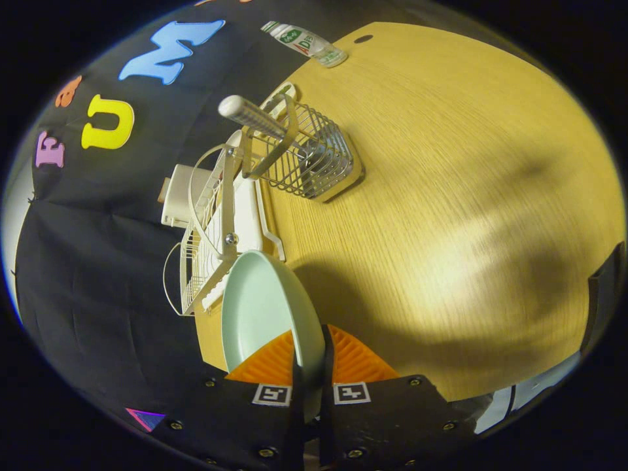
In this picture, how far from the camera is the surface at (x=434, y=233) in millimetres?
151
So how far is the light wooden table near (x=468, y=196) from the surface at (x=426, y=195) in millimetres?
37
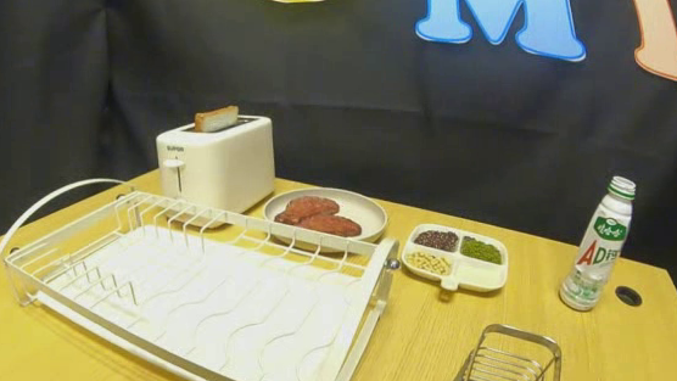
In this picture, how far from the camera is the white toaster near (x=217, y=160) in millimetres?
552
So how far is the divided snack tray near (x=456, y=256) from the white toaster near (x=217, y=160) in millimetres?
374
